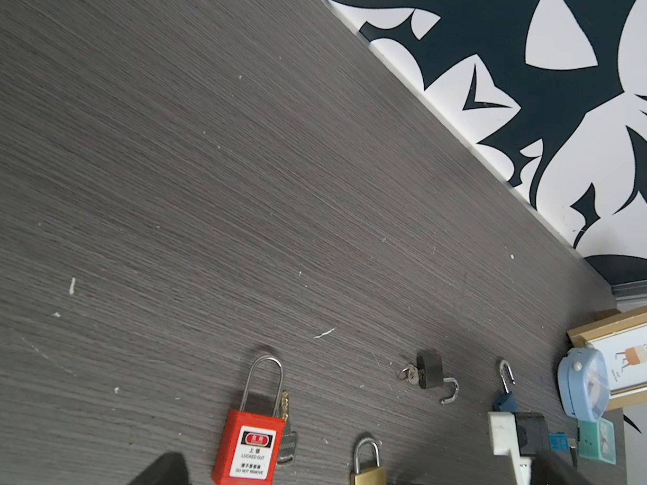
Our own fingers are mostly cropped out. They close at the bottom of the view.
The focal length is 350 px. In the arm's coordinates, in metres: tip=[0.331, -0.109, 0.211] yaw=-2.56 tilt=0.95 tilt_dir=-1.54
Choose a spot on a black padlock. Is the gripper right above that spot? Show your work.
Black padlock: pixel (430, 370)
Where the gripper would land: (180, 425)
Offset right in the image ≈ 0.243 m
Offset up in the image ≈ 0.041 m
Image right, in the arm's axes = (cos(yaw), sin(yaw)) = (cos(-2.56), sin(-2.56)) = (-0.836, -0.549)
Image up, in the arm's axes = (-sin(yaw), cos(yaw)) = (0.549, -0.836)
Move = offset right × image right + offset up × image up = 0.243 × (-0.836, -0.549) + 0.041 × (0.549, -0.836) = (-0.181, -0.168) m
Target = tip + move = (0.331, -0.109) + (-0.181, -0.168) = (0.150, -0.277) m
Length of the move = √((-0.181)² + (-0.168)²) = 0.247 m
Lined up (within 0.02 m)? 0.247 ≥ 0.02, so no
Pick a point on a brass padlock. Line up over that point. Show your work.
Brass padlock: pixel (367, 482)
Where the gripper would land: (180, 425)
Offset right in the image ≈ 0.158 m
Offset up in the image ≈ -0.050 m
Image right, in the arm's axes = (cos(yaw), sin(yaw)) = (cos(-2.56), sin(-2.56)) = (-0.836, -0.549)
Image up, in the arm's axes = (-sin(yaw), cos(yaw)) = (0.549, -0.836)
Move = offset right × image right + offset up × image up = 0.158 × (-0.836, -0.549) + (-0.050) × (0.549, -0.836) = (-0.160, -0.045) m
Target = tip + move = (0.331, -0.109) + (-0.160, -0.045) = (0.171, -0.154) m
Length of the move = √((-0.160)² + (-0.045)²) = 0.166 m
Lined up to begin with (within 0.02 m)? 0.166 ≥ 0.02, so no
